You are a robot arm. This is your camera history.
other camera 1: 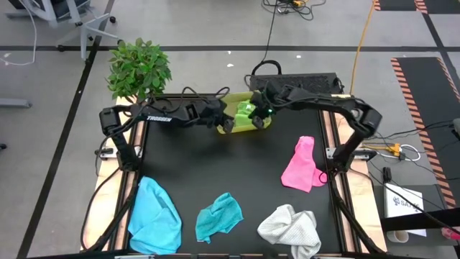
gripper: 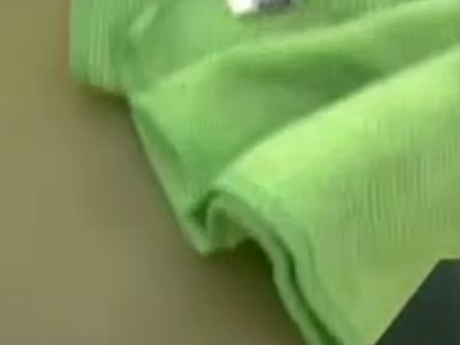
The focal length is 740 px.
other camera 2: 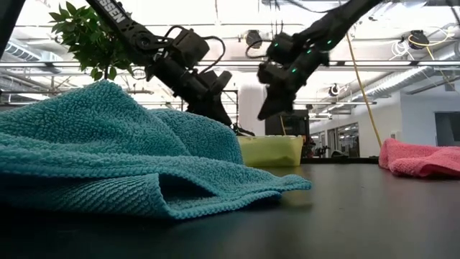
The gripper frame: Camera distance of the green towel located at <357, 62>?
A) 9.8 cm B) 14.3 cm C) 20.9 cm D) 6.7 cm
C) 20.9 cm
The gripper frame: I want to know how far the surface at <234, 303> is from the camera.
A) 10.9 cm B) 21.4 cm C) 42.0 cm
B) 21.4 cm
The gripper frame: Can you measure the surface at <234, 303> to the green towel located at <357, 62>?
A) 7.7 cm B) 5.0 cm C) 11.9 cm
A) 7.7 cm
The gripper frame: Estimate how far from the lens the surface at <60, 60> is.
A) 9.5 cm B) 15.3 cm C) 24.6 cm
C) 24.6 cm
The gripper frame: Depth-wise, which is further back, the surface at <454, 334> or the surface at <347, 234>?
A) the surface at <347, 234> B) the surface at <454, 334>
A) the surface at <347, 234>
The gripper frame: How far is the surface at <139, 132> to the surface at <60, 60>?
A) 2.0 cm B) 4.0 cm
B) 4.0 cm
